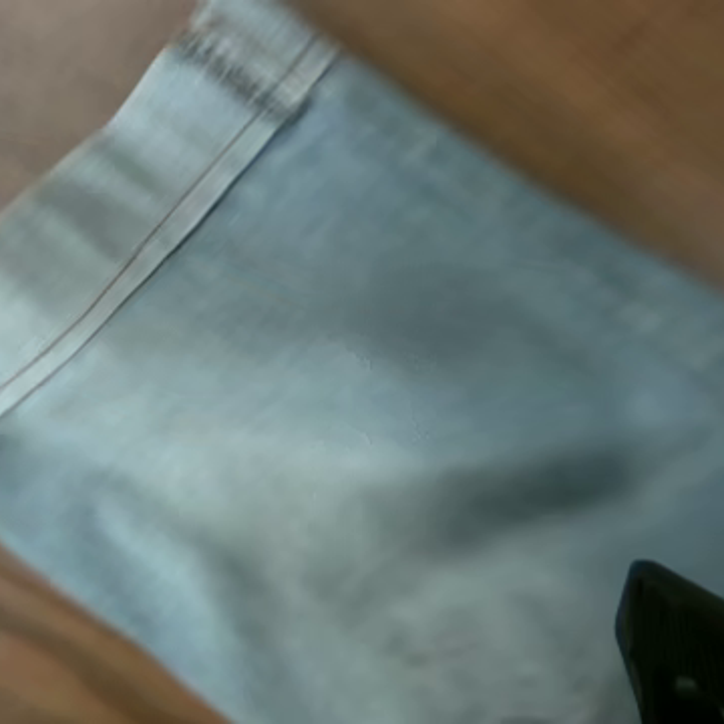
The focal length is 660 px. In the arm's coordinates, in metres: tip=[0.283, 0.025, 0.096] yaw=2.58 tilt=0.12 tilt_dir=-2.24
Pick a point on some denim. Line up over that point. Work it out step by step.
Denim: at (300, 383)
Going straight down, the gripper lands at: (301, 354)
Error right in the image ≈ 0.000 m
Error up in the image ≈ -0.009 m
Image right, in the arm's axes = (cos(yaw), sin(yaw)) = (cos(2.58), sin(2.58)) = (-0.846, 0.533)
Image up, in the arm's axes = (-sin(yaw), cos(yaw)) = (-0.533, -0.846)
Move = error right × image right + error up × image up = 0.000 × (-0.846, 0.533) + (-0.009) × (-0.533, -0.846) = (0.005, 0.008) m
New position = tip + move = (0.283, 0.025) + (0.005, 0.008) = (0.288, 0.033) m
Distance to move = √(0.005² + 0.008²) = 0.009 m
Lined up before the move (within 0.02 m)? 0.009 < 0.02, so yes
